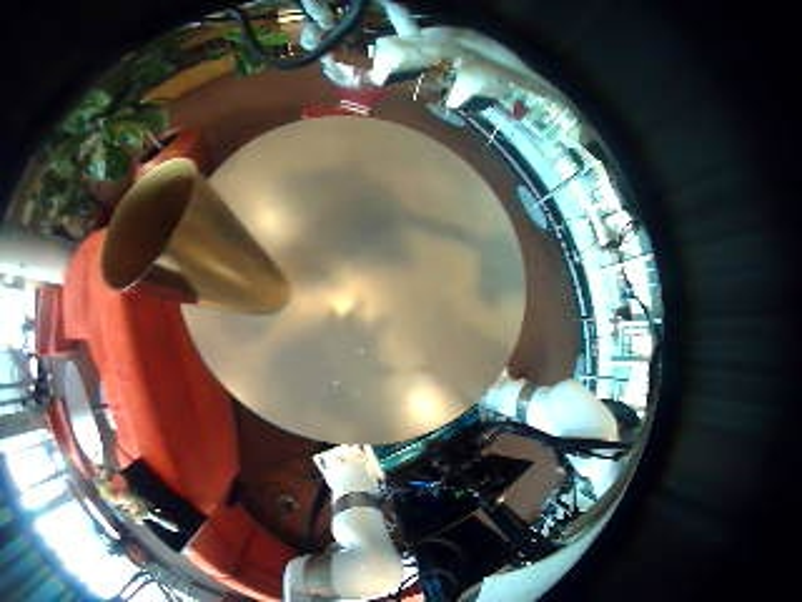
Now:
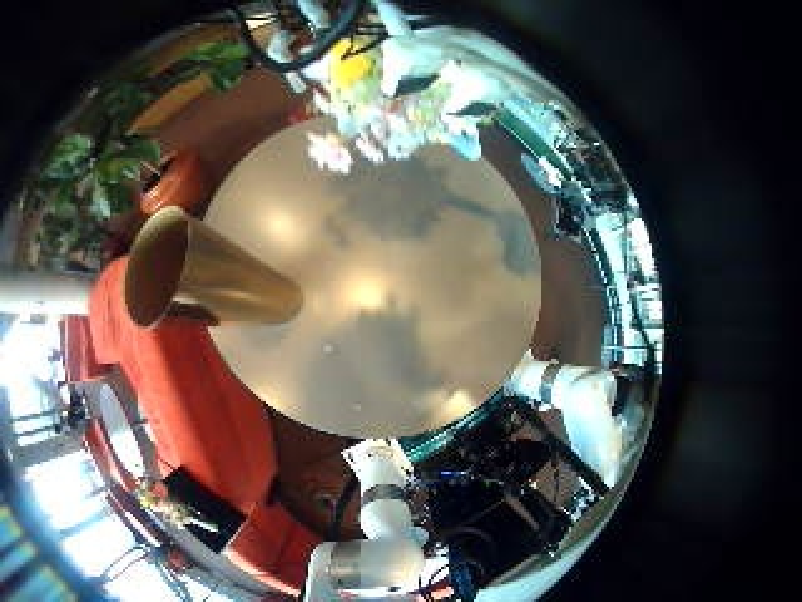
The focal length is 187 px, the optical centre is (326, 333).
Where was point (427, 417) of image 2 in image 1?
[403, 425]
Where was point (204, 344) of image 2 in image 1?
[177, 330]
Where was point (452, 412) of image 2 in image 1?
[428, 422]
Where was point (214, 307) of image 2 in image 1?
[195, 280]
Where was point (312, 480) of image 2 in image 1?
[274, 482]
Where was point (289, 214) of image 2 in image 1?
[285, 206]
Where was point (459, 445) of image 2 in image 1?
[432, 456]
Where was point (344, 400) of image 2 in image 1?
[320, 402]
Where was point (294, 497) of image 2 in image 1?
[255, 499]
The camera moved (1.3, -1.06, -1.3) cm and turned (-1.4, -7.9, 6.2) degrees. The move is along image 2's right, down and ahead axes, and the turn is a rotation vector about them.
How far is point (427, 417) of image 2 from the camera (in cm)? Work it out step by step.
Match in image 1: (403, 425)
Lens distortion: too large to triangulate
Estimated depth ≈ 33.7 cm
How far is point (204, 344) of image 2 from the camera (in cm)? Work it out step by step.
Match in image 1: (177, 330)
Lens distortion: too large to triangulate
Estimated depth ≈ 84.5 cm
